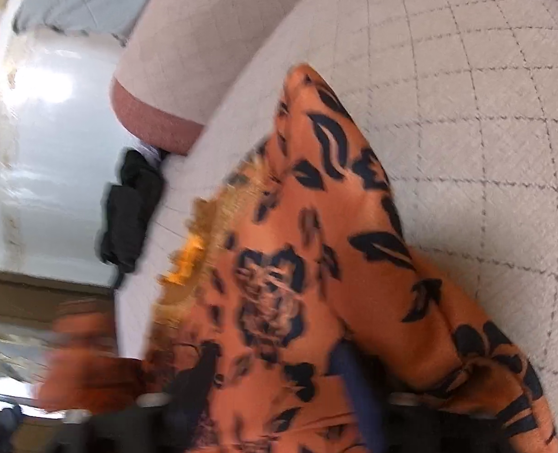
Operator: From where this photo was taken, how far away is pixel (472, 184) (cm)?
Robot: Close to 10.4 cm.
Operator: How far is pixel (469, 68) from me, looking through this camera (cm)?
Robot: It's roughly 10.8 cm from the lens.
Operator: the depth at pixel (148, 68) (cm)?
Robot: Close to 41.7 cm.
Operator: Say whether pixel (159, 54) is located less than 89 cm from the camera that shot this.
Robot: yes
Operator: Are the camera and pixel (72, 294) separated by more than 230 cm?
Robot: no
